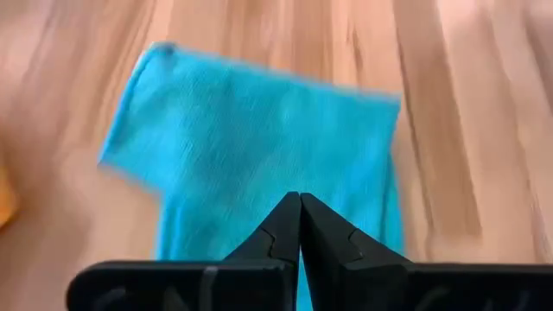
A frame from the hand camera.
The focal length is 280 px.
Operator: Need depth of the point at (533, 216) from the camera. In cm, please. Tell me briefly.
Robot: That's 20.0 cm.
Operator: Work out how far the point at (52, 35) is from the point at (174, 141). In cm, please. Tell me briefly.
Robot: That's roughly 11.0 cm.
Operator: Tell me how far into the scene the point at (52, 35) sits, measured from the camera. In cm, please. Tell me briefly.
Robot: 18.3 cm or so.
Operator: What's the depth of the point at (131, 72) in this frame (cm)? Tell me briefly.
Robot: Estimated at 18.4 cm.
